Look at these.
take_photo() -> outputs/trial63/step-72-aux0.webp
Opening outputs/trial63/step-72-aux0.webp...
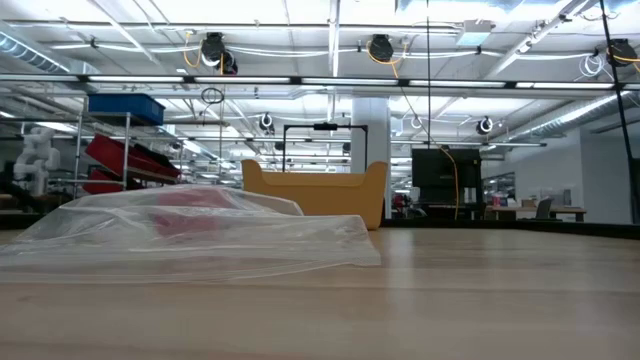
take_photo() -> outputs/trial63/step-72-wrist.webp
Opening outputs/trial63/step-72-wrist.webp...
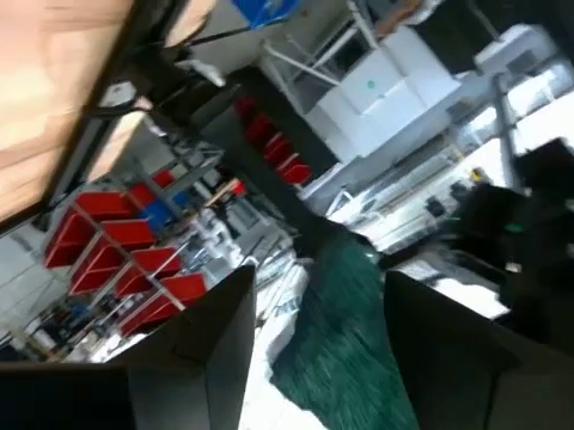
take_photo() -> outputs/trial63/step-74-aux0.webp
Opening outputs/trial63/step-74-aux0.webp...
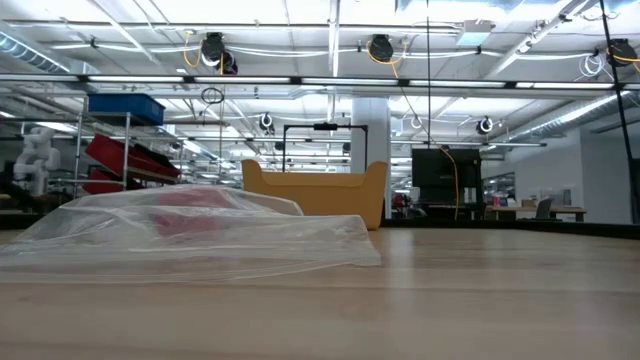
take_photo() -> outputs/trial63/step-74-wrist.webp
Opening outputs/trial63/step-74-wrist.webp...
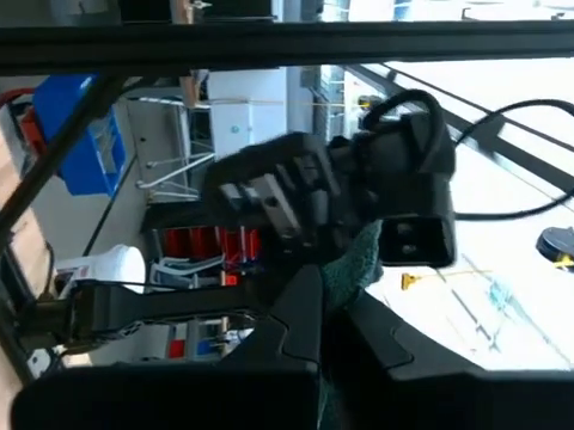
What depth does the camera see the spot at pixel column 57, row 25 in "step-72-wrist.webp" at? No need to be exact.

363 mm

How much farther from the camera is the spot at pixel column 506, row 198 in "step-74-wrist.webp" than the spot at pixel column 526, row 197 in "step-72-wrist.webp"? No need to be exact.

2596 mm

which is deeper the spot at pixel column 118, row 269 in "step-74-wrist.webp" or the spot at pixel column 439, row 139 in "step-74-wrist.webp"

the spot at pixel column 118, row 269 in "step-74-wrist.webp"

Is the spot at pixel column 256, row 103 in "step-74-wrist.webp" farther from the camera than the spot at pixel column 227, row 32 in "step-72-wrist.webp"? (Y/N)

Y

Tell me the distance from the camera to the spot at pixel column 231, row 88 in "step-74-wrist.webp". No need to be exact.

4406 mm

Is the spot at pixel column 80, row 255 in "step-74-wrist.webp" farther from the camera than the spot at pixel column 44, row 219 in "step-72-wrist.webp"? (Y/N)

Y

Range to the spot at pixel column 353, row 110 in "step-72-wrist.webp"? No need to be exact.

4656 mm

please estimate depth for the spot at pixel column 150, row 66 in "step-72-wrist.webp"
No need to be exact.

476 mm

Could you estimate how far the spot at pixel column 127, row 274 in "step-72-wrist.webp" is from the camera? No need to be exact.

3049 mm

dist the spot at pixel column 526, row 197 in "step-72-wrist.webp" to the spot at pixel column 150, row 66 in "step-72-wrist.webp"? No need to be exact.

432 mm

